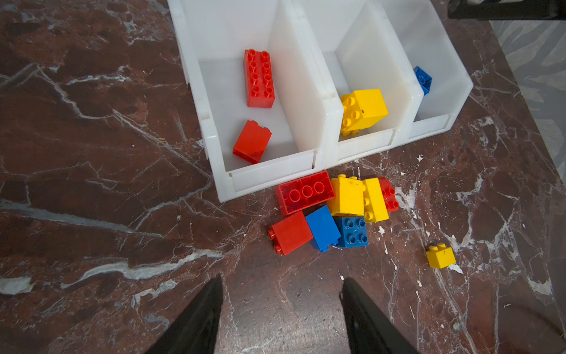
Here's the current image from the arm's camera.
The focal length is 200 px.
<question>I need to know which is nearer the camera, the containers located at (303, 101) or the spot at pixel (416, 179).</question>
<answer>The containers located at (303, 101) is nearer.</answer>
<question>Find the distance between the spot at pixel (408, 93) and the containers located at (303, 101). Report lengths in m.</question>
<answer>Somewhere around 0.128 m.</answer>
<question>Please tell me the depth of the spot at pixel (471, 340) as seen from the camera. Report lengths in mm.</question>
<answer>Its depth is about 267 mm.</answer>
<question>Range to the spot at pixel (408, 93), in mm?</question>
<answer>The spot at pixel (408, 93) sits about 235 mm away.</answer>
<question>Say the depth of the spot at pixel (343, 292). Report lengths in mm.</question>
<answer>It's 93 mm away.</answer>
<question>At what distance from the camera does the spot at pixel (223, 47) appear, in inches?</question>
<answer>Its depth is about 9.6 in.</answer>
